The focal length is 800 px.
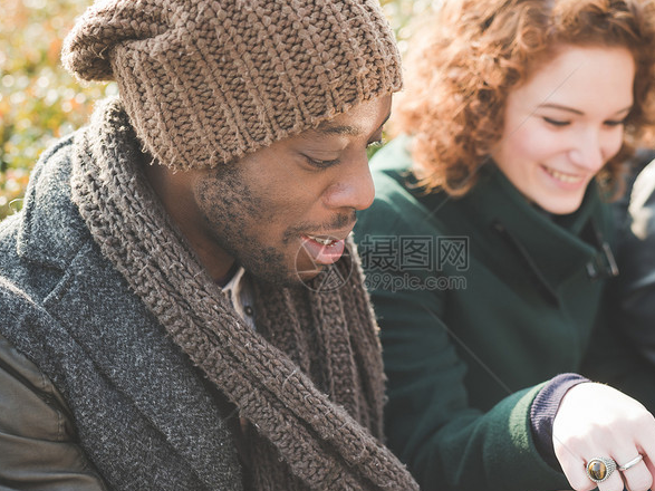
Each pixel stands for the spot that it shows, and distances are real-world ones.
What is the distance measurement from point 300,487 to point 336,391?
28cm

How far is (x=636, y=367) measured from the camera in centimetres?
317

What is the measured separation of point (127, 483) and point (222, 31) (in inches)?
41.2

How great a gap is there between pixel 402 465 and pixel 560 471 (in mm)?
426

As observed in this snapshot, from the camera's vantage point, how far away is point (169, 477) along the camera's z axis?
6.33 ft

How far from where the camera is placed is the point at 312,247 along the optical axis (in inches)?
80.3

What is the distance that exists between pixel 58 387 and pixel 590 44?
1.96 m

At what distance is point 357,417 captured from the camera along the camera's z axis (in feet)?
7.49

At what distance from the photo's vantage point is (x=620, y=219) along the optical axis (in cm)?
331

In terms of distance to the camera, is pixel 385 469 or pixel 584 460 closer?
pixel 584 460

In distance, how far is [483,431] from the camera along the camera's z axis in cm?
220

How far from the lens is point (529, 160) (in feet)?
8.97

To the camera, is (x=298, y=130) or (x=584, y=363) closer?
(x=298, y=130)

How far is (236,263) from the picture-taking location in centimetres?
226

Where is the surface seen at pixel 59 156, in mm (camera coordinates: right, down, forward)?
(-693, -230, 2149)

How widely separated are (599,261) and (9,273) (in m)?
2.08

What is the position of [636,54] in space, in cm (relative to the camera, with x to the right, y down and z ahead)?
(109, -67, 278)

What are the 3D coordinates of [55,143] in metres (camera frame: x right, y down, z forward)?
(-0.74, -0.28, 2.25)

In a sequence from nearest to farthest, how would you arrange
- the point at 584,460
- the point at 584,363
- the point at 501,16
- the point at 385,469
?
the point at 584,460 < the point at 385,469 < the point at 501,16 < the point at 584,363

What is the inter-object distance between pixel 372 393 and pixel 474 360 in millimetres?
529

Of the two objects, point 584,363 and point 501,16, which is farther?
point 584,363

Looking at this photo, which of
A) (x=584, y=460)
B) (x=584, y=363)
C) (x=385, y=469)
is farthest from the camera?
(x=584, y=363)

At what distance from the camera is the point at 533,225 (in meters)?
2.72
